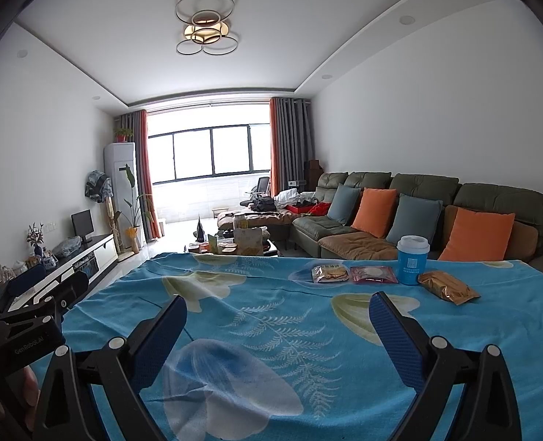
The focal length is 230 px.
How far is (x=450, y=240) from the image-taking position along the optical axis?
3.250 ft

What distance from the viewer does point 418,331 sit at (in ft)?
0.22

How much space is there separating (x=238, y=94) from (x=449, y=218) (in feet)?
11.16

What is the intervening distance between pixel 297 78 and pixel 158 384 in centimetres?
361.9

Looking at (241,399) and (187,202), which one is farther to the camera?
(187,202)

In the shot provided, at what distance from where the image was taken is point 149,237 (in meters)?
3.51

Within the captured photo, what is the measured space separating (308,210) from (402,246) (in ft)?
7.83

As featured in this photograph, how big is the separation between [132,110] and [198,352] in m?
4.24

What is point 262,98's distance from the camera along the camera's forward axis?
364.8 cm

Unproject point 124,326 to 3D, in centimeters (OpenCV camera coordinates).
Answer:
(-21.4, 14.9, 24.8)

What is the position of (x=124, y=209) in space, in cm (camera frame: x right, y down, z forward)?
(-226.8, -20.6, 296.0)

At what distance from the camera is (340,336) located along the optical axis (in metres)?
0.23

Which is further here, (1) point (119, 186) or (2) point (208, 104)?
(2) point (208, 104)

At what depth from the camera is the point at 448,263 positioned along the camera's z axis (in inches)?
14.01

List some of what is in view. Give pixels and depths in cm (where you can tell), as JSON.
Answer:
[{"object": "golden-brown wrapper", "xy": [447, 292], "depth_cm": 25.0}, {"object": "pink packet", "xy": [373, 274], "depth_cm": 36.8}, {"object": "blue lidded cup", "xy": [412, 259], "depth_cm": 31.3}, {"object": "table", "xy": [238, 310], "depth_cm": 30.5}, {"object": "clear biscuit packet", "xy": [330, 274]}, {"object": "green sofa", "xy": [428, 185], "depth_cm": 137.1}]

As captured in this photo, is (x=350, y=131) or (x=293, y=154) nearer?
(x=350, y=131)

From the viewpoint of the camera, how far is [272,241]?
2.64m

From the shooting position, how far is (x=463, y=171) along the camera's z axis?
1161mm
